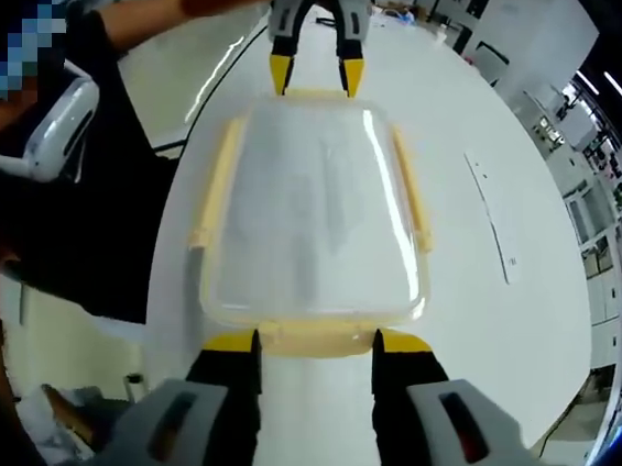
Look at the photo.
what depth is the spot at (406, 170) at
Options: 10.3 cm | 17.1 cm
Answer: 17.1 cm
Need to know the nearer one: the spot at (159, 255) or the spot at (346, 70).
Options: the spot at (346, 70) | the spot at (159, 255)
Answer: the spot at (346, 70)
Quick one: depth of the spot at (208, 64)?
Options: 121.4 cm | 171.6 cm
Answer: 171.6 cm
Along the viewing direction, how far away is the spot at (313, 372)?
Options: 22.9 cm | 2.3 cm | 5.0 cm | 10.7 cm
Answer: 22.9 cm
